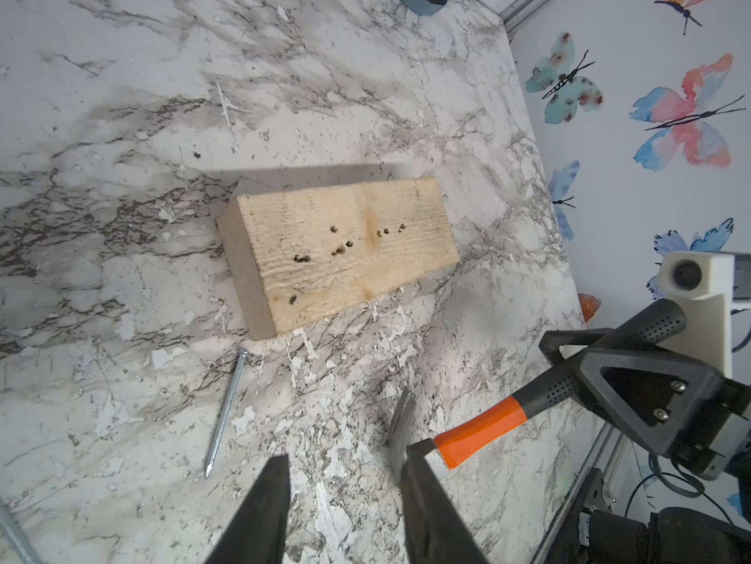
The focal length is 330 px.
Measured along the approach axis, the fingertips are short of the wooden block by 5 inches.
